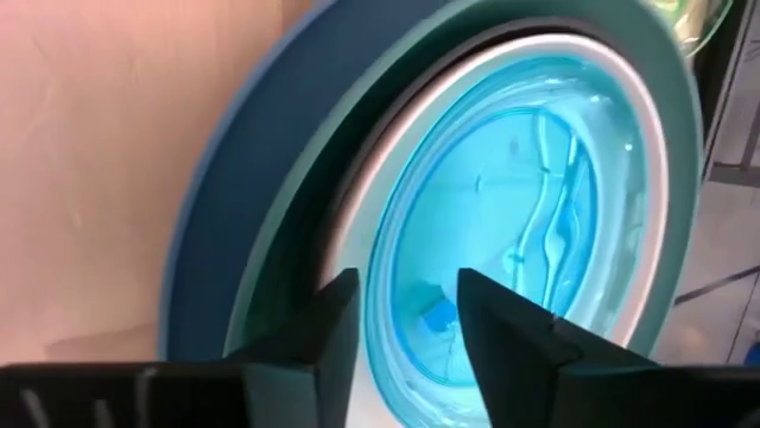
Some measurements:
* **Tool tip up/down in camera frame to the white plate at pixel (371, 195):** Up
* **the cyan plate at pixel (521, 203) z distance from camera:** 15.6 cm
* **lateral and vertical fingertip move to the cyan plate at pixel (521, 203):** Right: 4.8 cm, up: 0.6 cm
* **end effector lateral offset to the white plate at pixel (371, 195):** Left: 1.2 cm
